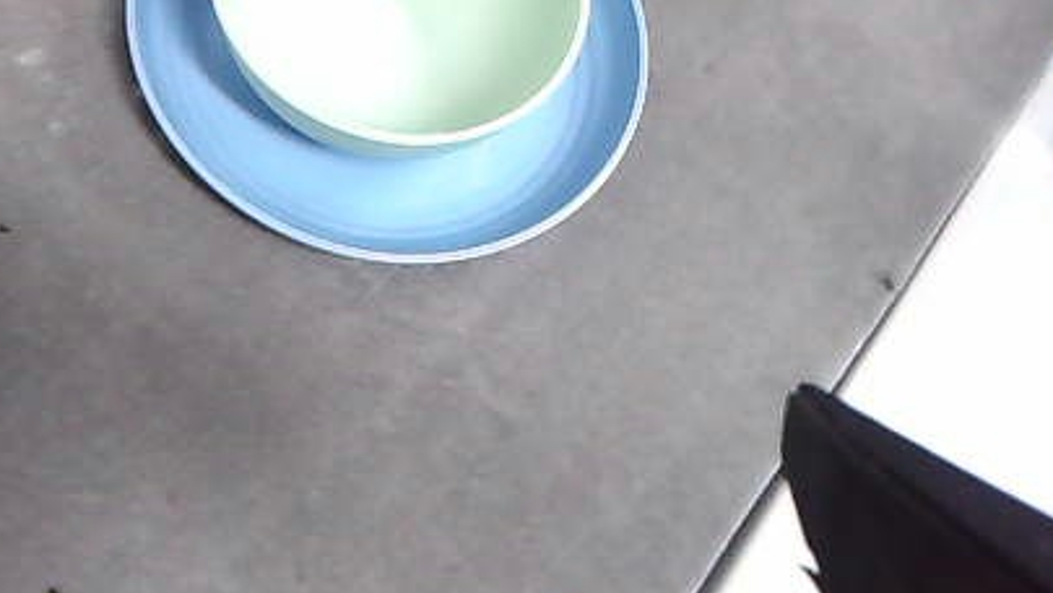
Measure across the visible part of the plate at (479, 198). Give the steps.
True size ≈ 20.0 cm
Opposite edges: (128, 33), (646, 33)
Size in pixels = 646 - 128 = 518 px
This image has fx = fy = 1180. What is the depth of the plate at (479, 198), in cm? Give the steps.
Depth = focal length × true size / size in pixels = 1180 × 20.0 / 518 = 45.6 cm
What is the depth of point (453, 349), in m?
0.419
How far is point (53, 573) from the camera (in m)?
0.364
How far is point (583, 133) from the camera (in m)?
0.453
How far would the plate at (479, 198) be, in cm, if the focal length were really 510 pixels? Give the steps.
Depth = focal length × true size / size in pixels = 510 × 20.0 / 518 = 19.7 cm
